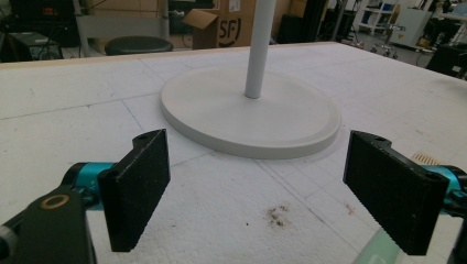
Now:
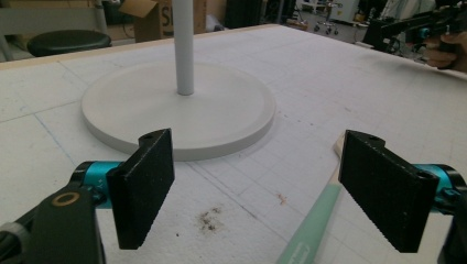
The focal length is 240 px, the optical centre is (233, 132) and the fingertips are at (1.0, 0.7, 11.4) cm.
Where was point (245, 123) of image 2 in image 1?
[310, 131]
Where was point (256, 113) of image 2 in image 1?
[321, 123]
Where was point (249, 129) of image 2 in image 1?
[314, 137]
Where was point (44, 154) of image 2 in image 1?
[130, 134]
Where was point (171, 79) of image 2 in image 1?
[237, 83]
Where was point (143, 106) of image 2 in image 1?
[213, 103]
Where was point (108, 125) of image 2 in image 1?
[184, 117]
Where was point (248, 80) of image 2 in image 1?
[312, 92]
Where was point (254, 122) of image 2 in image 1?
[320, 131]
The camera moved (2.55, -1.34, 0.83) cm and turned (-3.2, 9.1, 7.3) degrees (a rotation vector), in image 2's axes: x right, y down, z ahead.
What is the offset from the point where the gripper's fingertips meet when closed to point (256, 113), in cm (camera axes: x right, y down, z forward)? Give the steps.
Same point in image 1: (321, 123)
Lens distortion: small
Without the rotation = (321, 123) rotated by (3.2, -9.1, -7.3) degrees = (278, 102)
Shift in x = 278 - 256 = 22 px
Pixels from centre = 278 - 233 = 45 px
Depth = (focal length · move right - pixels from centre · move ahead) / shift = (240 · 2.55 - 45 · 0.83) / 22 = (612 - 37.35) / 22 = 574.65 / 22 = 26.1 cm
Right of the camera = (x - centre x) · depth / focal length = (256 - 233) · 26.1 / 240 = 2.5 cm
Down from the camera = (y - centre y) · depth / focal length = (113 - 132) · 26.1 / 240 = -2.1 cm
Offset = (right, down, depth) - fingertips = (2.5, -2.1, 26.1) - (1.0, 0.7, 11.4) = (1.5, -2.8, 14.7) cm
Between the fingers? no
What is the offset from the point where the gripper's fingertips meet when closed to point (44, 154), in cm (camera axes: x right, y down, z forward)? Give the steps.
Same point in image 1: (130, 134)
Lens distortion: small
Without the rotation = (130, 134) rotated by (3.2, -9.1, -7.3) degrees = (82, 137)
Shift in x = 82 - 44 = 38 px
Pixels from centre = 82 - 233 = -151 px
Depth = (focal length · move right - pixels from centre · move ahead) / shift = (240 · 2.55 - (-151) · 0.83) / 38 = (612 - (-125.33)) / 38 = 737.33 / 38 = 19.4 cm
Right of the camera ≈ -15.5 cm
Down from the camera ≈ 1.8 cm
Offset = (right, down, depth) - fingertips = (-15.5, 1.8, 19.4) - (1.0, 0.7, 11.4) = (-16.5, 1.1, 8.0) cm
Between the fingers? no
